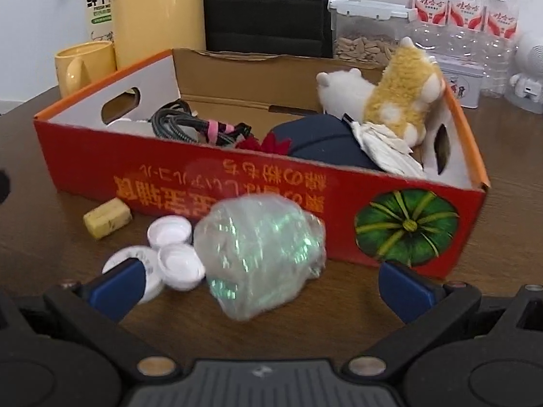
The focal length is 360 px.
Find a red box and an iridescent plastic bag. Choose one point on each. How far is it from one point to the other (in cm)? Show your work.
Red box: pixel (419, 221), depth ≈ 18.3 cm
Iridescent plastic bag: pixel (258, 247), depth ≈ 16.3 cm
Gap across the image ≈ 8.8 cm
Depth gap = 18.3 − 16.3 = 2.0 cm
Total distance = √(gap across the image² + depth gap²) = √(8.8² + 2.0²) = 9.0 cm
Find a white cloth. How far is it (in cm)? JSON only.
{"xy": [387, 149], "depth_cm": 23.2}
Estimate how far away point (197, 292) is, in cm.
20.1
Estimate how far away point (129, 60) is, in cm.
46.9
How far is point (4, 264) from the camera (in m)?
0.209
